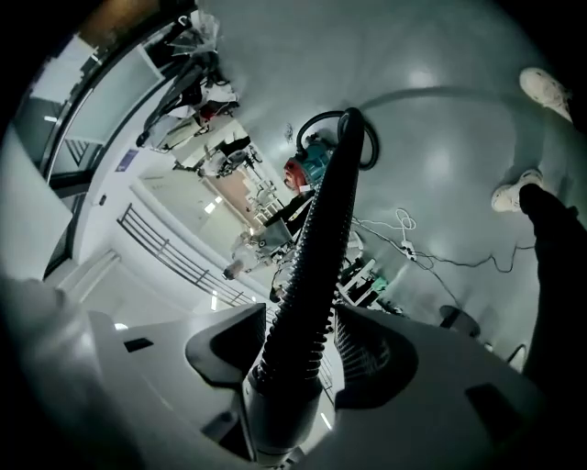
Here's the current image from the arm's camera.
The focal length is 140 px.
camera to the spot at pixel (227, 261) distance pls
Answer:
3.42 m
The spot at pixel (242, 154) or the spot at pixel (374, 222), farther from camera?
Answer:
The spot at pixel (242, 154)
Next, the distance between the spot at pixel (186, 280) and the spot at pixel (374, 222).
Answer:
4.71 m
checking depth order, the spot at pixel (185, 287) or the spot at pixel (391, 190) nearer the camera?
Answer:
The spot at pixel (391, 190)
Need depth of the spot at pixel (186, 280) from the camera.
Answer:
3.32 m
